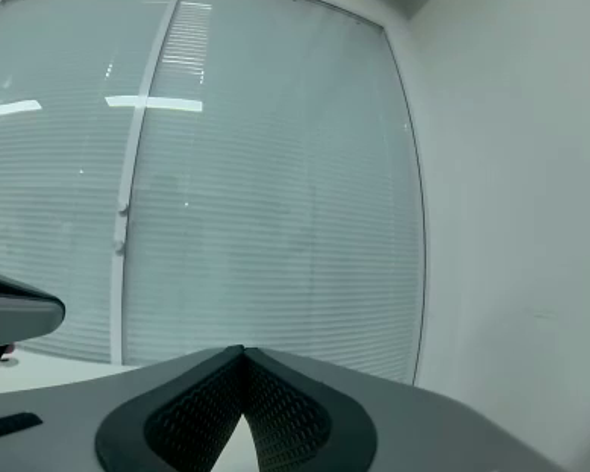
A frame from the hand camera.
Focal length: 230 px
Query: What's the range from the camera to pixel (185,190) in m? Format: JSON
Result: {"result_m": 0.567}
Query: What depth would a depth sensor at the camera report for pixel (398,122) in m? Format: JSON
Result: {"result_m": 0.916}
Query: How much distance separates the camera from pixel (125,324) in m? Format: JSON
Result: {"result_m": 0.475}
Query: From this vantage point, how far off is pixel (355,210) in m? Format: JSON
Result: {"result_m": 0.774}
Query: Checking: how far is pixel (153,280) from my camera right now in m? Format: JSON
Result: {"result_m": 0.517}
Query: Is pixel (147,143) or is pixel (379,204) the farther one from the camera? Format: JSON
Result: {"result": "pixel (379,204)"}
